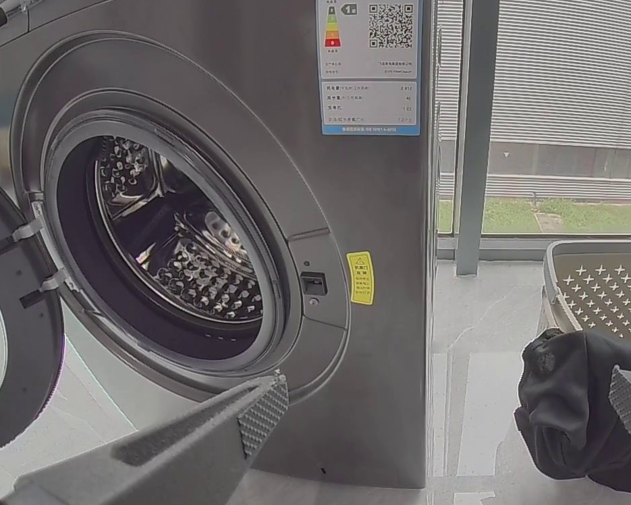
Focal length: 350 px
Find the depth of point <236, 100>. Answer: About 0.244 metres
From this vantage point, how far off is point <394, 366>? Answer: About 0.348 metres
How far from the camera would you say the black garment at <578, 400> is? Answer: About 0.309 metres
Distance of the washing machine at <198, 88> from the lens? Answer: About 0.251 metres
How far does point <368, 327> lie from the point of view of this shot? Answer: About 0.324 metres
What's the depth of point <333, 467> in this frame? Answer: About 0.537 metres
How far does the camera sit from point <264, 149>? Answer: About 0.259 metres
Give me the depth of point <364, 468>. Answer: About 0.517 metres
